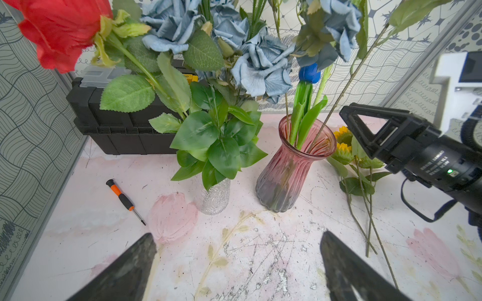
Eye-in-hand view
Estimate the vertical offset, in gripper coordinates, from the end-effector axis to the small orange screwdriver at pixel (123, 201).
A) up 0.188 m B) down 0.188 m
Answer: B) down 0.188 m
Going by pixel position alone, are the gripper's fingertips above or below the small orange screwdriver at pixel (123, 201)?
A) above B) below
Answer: B) below
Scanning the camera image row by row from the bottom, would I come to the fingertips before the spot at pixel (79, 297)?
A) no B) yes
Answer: A) no
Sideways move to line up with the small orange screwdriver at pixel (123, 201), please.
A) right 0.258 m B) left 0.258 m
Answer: B) left 0.258 m
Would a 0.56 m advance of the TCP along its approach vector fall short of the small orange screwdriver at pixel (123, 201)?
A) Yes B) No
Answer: B) No
